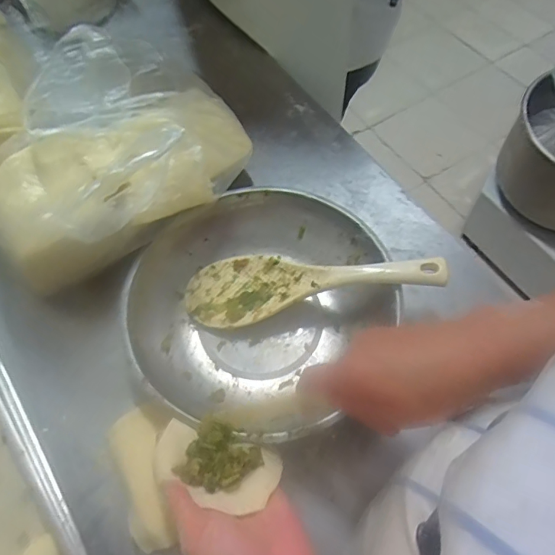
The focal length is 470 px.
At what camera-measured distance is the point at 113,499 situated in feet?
1.327

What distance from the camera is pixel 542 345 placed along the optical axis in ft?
0.893

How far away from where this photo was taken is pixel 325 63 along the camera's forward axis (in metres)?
0.687

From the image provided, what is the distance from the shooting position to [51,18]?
0.695m

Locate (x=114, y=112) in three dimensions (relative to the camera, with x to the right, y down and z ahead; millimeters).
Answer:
(-156, -158, 450)

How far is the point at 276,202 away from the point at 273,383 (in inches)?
7.35

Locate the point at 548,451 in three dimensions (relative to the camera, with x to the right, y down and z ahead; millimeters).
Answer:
(98, 63, 169)

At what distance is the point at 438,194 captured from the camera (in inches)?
61.55

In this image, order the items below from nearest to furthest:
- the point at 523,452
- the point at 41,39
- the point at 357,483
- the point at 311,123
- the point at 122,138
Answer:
1. the point at 523,452
2. the point at 357,483
3. the point at 122,138
4. the point at 311,123
5. the point at 41,39

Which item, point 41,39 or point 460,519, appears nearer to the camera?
point 460,519

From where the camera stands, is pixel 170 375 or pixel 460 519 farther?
pixel 170 375

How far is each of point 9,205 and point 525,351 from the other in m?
0.426

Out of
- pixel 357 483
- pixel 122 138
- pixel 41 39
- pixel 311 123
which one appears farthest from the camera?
pixel 41 39

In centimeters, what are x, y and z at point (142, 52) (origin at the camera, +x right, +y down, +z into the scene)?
(-13.5, -22.4, 46.8)

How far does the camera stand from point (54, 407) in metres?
0.437

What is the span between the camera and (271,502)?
1.060 ft

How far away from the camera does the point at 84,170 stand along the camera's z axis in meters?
0.431

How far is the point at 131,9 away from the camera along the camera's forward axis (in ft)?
2.394

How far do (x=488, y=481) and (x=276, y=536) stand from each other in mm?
172

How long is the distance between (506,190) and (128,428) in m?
1.057

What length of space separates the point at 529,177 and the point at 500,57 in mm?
1487

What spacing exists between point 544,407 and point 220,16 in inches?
27.47
